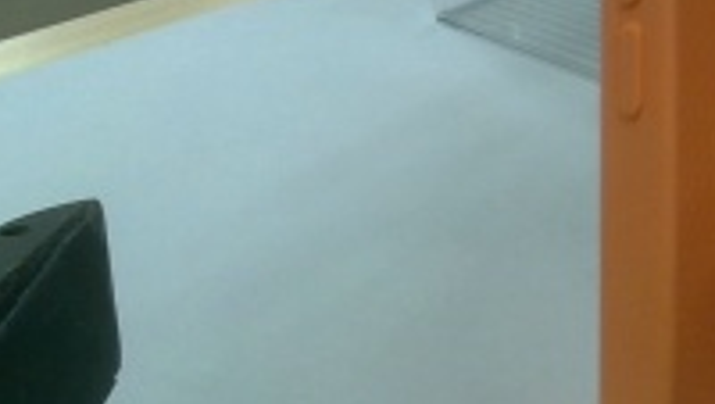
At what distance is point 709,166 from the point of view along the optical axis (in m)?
0.115

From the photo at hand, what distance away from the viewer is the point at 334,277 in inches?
9.96

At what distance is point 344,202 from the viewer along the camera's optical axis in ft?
0.939

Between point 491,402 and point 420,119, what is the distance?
15.1 centimetres

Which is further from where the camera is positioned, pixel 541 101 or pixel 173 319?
pixel 541 101

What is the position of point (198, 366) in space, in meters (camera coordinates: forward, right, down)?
(0.226, -0.045, 0.047)

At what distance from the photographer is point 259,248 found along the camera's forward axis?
10.53 inches

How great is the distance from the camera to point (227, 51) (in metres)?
0.394

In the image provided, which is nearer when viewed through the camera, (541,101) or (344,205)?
(344,205)

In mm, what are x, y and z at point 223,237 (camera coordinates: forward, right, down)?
(272, -46, 12)

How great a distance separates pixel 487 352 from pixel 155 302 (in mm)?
105

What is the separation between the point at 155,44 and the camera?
40.6 cm

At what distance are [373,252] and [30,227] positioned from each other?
181 mm

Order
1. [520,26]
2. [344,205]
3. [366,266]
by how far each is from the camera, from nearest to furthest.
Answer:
[366,266] → [344,205] → [520,26]

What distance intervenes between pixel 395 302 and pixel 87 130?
6.71 inches

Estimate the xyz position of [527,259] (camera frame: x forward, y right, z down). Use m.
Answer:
(0.255, 0.056, 0.019)

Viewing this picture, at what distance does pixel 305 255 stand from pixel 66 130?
0.461ft

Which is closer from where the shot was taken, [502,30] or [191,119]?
[191,119]

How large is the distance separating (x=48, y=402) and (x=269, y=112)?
0.874ft

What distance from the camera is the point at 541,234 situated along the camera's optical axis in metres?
0.265

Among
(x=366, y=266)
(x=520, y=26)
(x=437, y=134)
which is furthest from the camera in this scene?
(x=520, y=26)

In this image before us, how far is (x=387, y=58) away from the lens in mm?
377

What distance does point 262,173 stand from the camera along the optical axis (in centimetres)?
30.3
